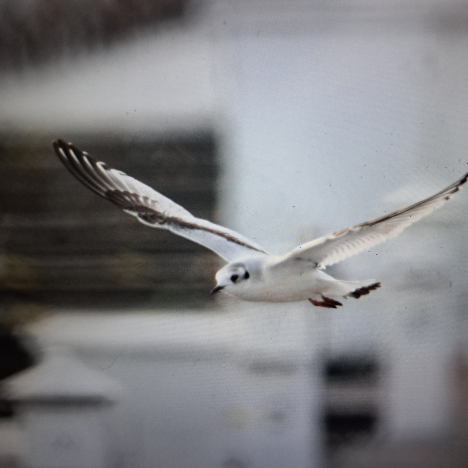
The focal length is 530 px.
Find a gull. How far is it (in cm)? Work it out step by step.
Position in the image: (240, 249)
Endpoints: (56, 152), (377, 283)
Size in pixels = sqrt((377 - 56)^2 + (283 - 152)^2) = 347 px
Physical size ≈ 54.0 cm
Depth = focal length * physical size / size in pixels = 530 * 54.0 / 347 = 82.5 cm
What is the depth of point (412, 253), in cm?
83.0
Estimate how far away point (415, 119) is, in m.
0.800
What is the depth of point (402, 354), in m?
0.858
